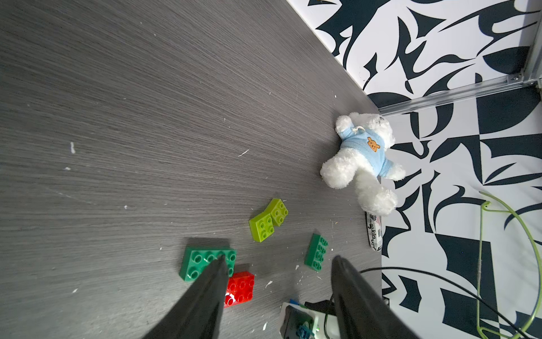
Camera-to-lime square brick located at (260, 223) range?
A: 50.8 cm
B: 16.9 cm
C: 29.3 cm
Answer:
C
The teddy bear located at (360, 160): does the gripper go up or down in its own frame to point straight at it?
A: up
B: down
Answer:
B
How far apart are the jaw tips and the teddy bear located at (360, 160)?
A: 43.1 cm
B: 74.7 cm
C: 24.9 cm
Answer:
A
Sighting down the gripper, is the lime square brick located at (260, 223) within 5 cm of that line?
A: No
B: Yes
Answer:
A
